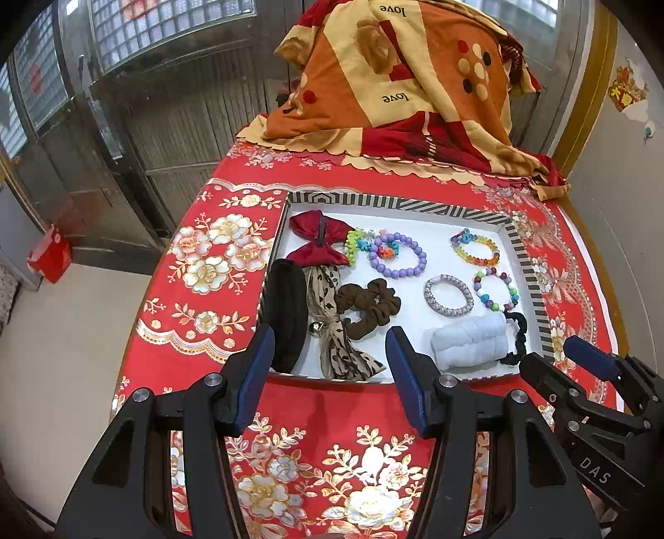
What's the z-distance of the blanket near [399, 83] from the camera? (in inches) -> Measured from the camera, the blanket near [399, 83] is 16.5 inches away.
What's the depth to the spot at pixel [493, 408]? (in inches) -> The range from the camera to the spot at pixel [493, 408] is 2.5 inches.
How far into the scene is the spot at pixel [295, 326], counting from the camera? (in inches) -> The camera is separated from the spot at pixel [295, 326] by 8.6 inches.
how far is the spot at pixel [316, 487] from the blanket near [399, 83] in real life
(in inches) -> The real-world distance between the blanket near [399, 83] and the spot at pixel [316, 487] is approximately 26.2 inches.
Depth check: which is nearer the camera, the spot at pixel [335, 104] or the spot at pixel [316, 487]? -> In this photo, of the spot at pixel [335, 104] and the spot at pixel [316, 487], the one closer to the camera is the spot at pixel [316, 487].
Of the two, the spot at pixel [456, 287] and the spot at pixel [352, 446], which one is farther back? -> For the spot at pixel [456, 287] versus the spot at pixel [352, 446], the deeper object is the spot at pixel [456, 287].
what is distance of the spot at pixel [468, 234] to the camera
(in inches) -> The range from the camera to the spot at pixel [468, 234] is 12.8 inches.
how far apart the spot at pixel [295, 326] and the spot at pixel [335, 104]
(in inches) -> Between the spot at pixel [295, 326] and the spot at pixel [335, 104], the distance is 17.4 inches.
